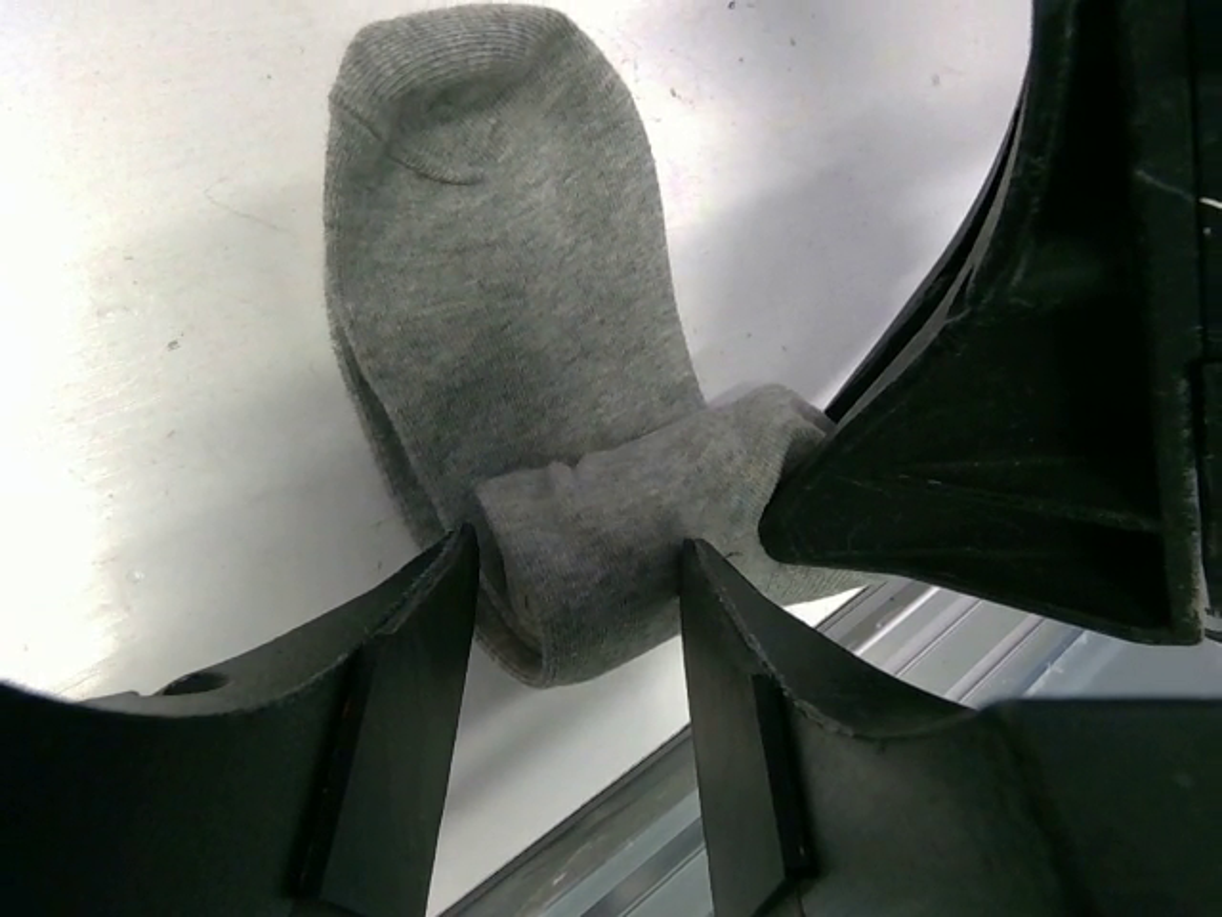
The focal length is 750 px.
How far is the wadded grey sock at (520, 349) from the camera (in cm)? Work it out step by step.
True size ≈ 7.9 cm
Edge pixels: (365, 422), (668, 280)
Size in the image = sqrt((668 - 365)^2 + (422 - 280)^2) = 335 px
Distance = focal length * true size / size in the image = 750 * 7.9 / 335 = 17.7 cm
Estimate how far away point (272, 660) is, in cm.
8.3
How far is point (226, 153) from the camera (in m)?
0.137
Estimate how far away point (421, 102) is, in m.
0.145
